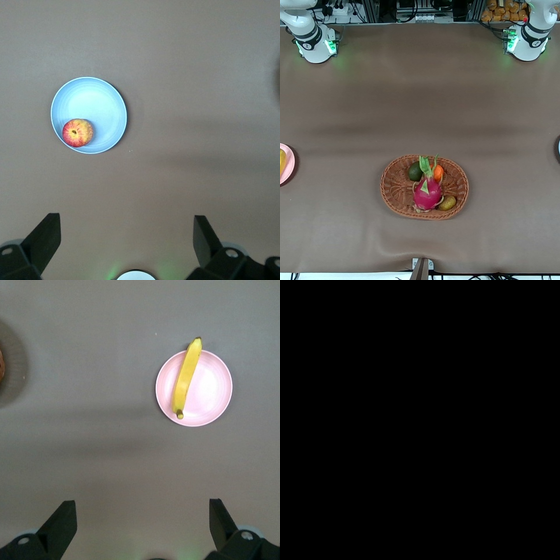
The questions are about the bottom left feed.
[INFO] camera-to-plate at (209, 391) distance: 58.1 centimetres
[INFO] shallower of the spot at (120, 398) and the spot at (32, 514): The spot at (120, 398)
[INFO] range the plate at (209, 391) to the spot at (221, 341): 13.0 centimetres
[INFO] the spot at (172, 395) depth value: 58.6 centimetres
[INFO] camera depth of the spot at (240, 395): 58.2 centimetres
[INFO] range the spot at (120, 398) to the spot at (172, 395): 14.1 centimetres
